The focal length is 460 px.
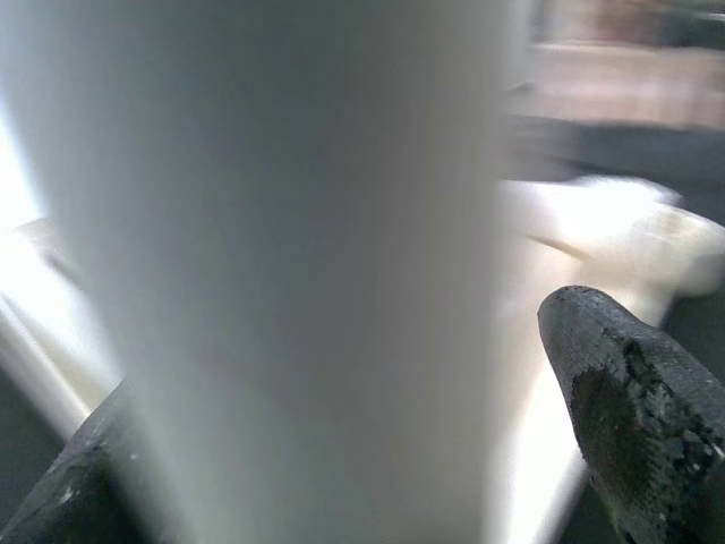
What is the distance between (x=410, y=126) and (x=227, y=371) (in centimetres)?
5.2

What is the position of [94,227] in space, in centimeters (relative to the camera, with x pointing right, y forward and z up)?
(-7.2, 12.1, 1.1)

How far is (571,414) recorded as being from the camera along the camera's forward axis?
3.42 inches

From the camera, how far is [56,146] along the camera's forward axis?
11.8 centimetres

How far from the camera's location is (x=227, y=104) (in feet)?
0.213

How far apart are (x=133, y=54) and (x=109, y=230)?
5.2 centimetres

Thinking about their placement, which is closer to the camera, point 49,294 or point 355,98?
point 355,98

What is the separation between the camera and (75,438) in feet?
0.238

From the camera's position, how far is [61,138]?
114 mm

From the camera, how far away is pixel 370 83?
0.065 metres

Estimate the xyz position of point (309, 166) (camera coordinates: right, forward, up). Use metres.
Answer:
(-0.008, 0.063, 0.014)

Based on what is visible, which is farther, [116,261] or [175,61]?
[116,261]

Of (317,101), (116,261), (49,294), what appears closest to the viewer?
(317,101)

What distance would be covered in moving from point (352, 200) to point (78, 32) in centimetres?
6.9

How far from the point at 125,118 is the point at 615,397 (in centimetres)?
9.6

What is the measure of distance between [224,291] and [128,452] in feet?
0.096

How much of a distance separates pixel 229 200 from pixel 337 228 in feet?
0.056

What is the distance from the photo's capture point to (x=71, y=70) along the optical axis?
98 millimetres

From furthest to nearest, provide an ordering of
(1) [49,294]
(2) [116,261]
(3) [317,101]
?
(1) [49,294], (2) [116,261], (3) [317,101]

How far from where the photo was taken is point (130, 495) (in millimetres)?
69

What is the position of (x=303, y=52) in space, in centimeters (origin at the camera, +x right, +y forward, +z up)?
(-0.8, 6.1, 2.9)

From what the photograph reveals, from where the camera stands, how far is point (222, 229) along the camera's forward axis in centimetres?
7.0
